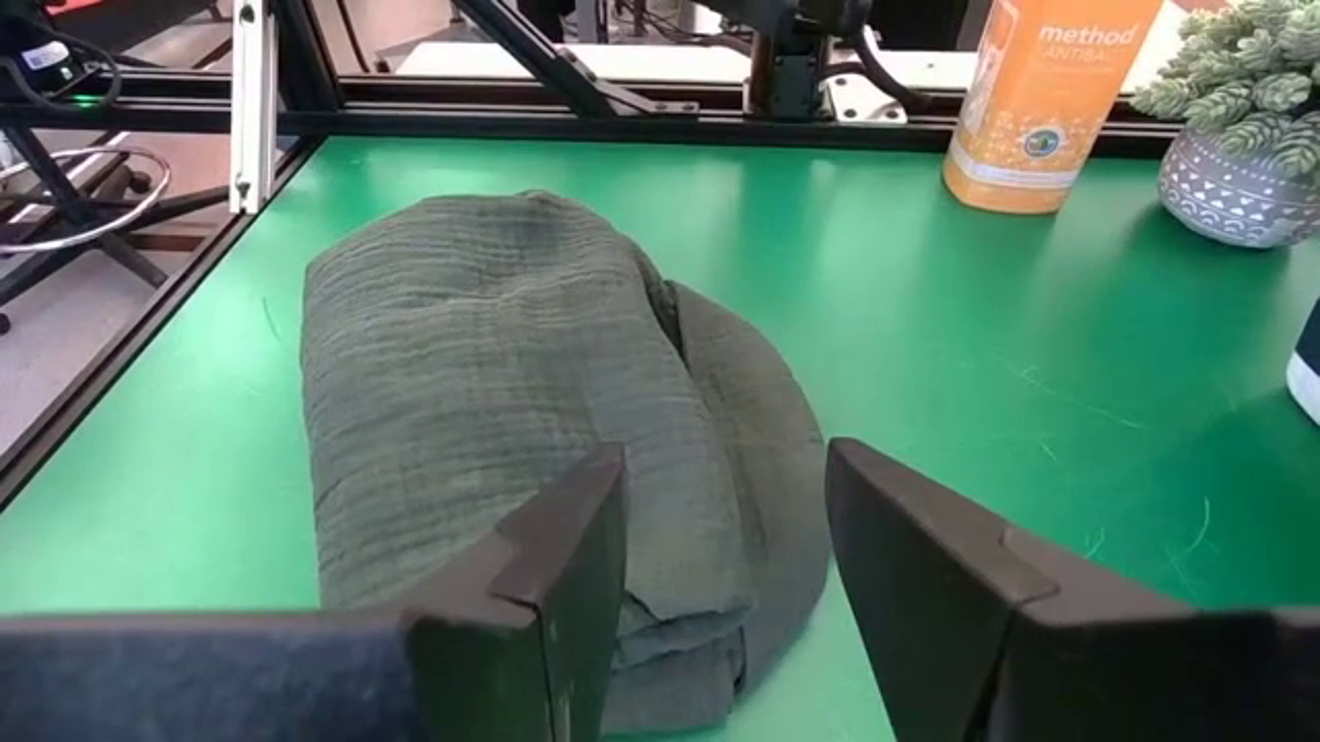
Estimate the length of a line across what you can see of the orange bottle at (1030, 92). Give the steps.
Physical size ≈ 7.7 cm
Opposite edges: (973, 75), (1106, 115)
Size in the image = √((1106 − 973)² + (115 − 75)²) = 139 px
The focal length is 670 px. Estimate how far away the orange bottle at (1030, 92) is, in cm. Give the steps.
Depth = focal length × physical size / size in the image = 670 × 7.7 / 139 = 37.1 cm
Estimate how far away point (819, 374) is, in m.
0.338
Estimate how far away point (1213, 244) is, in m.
0.407
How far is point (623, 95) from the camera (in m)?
0.491
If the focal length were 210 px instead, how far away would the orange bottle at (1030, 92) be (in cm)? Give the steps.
Depth = focal length × physical size / size in the image = 210 × 7.7 / 139 = 11.6 cm
